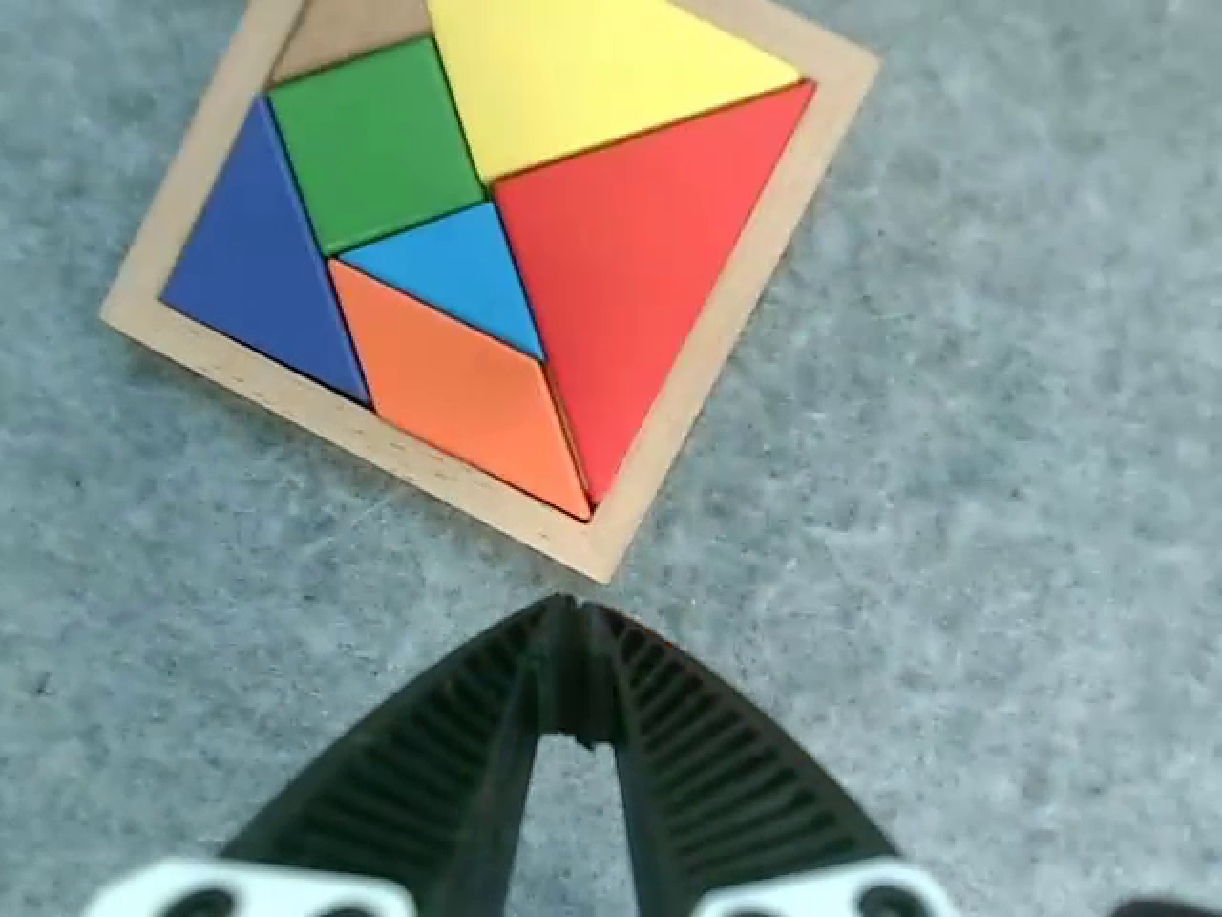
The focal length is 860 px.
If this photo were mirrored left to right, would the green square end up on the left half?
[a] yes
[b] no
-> b
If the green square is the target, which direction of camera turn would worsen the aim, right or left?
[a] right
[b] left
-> a
